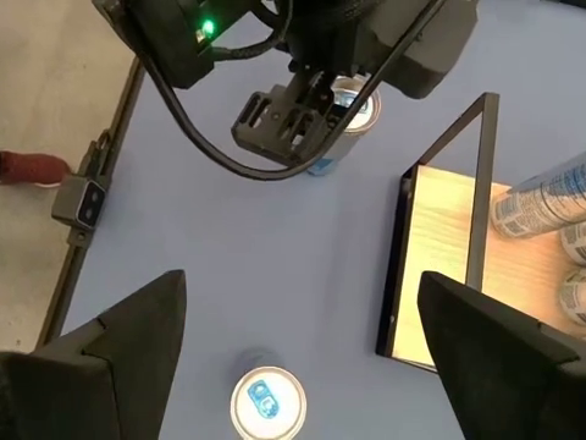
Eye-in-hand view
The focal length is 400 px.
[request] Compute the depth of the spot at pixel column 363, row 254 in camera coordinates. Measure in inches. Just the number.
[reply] 17.2
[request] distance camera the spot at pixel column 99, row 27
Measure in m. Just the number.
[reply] 1.397
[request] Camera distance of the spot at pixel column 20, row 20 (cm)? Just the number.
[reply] 137.0
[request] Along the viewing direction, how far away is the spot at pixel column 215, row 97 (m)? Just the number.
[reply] 0.452
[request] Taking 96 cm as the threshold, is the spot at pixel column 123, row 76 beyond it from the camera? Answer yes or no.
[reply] Yes
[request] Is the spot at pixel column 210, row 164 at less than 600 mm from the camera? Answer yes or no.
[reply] Yes
